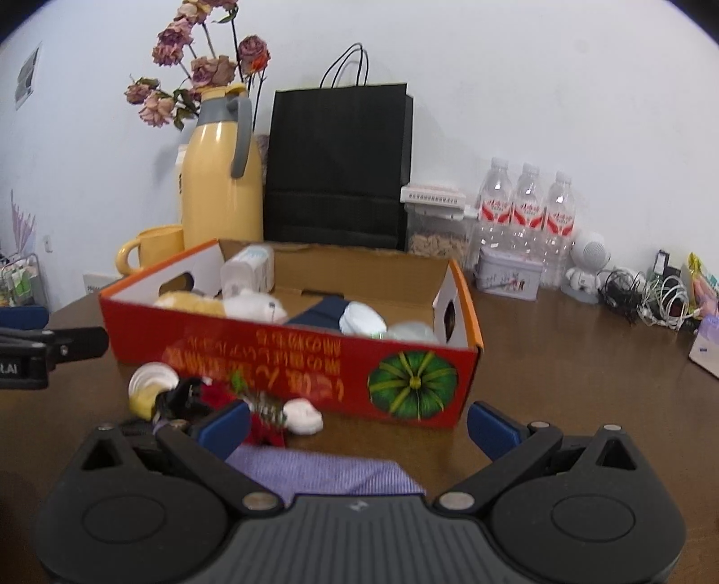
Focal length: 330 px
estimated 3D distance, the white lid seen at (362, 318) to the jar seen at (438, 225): 30 centimetres
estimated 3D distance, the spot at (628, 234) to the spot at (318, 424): 70 centimetres
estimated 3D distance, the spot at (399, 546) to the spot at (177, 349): 25 centimetres
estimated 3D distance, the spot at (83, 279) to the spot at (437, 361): 144 centimetres
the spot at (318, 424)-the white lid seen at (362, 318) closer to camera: The spot at (318, 424)
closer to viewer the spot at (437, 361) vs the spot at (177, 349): The spot at (437, 361)
